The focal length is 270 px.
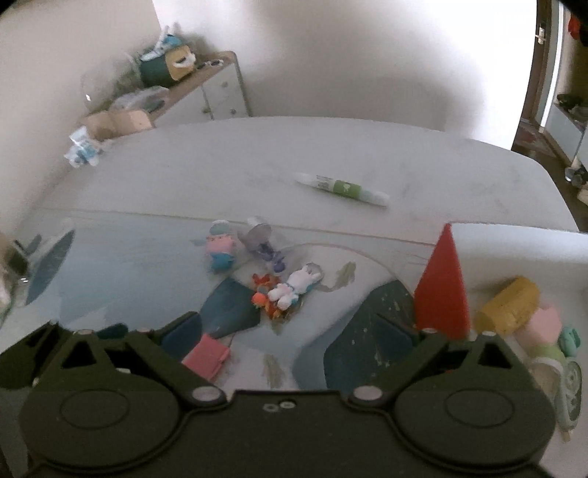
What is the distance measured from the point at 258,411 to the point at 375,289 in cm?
22.7

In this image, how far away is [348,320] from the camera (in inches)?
9.60

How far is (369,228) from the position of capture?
30.1cm

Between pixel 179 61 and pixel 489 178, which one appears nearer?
pixel 489 178

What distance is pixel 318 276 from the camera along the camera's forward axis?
0.269 meters

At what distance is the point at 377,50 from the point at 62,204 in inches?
43.33

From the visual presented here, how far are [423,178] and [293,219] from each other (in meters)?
0.191

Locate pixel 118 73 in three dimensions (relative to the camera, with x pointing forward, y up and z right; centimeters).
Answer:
(64.8, 59.9, -57.2)

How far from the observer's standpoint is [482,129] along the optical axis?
848mm

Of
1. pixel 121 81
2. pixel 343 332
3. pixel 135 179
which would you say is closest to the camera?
pixel 343 332

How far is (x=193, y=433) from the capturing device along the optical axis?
43 mm

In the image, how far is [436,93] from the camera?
2.669ft

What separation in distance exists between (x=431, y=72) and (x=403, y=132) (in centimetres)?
67.1

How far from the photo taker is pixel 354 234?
298 millimetres

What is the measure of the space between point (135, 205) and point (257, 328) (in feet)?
1.029

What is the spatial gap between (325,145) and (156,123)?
1.633ft

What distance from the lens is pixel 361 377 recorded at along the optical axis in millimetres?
211

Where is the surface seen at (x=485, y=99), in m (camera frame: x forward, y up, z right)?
(0.743, 0.596, 0.777)

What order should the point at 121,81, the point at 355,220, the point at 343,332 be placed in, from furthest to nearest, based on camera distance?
the point at 121,81 → the point at 355,220 → the point at 343,332

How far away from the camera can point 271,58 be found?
35.03 inches

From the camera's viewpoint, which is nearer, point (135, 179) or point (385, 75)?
point (135, 179)

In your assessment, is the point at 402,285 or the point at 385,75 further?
the point at 385,75

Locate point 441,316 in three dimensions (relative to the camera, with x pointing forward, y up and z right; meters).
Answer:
(0.165, -0.045, 0.107)
